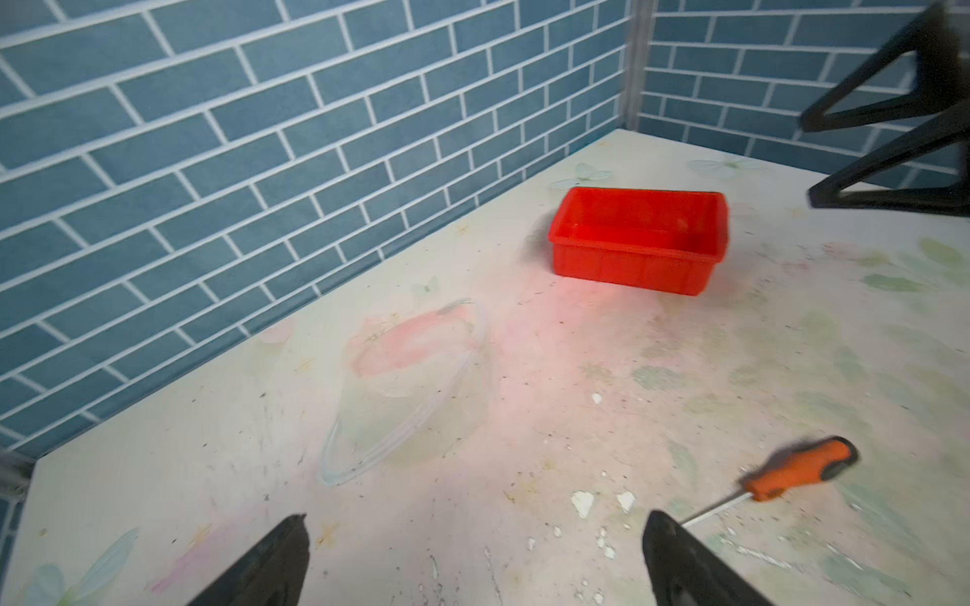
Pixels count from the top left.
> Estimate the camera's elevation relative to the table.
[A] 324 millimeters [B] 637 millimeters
[A]
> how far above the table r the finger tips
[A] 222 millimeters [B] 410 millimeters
[A]
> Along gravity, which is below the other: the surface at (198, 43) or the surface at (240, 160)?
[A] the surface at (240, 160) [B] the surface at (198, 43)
[A]
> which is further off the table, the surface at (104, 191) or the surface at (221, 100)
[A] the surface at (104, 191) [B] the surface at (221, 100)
[B]
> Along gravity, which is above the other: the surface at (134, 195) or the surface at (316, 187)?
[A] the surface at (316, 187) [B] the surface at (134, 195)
[B]
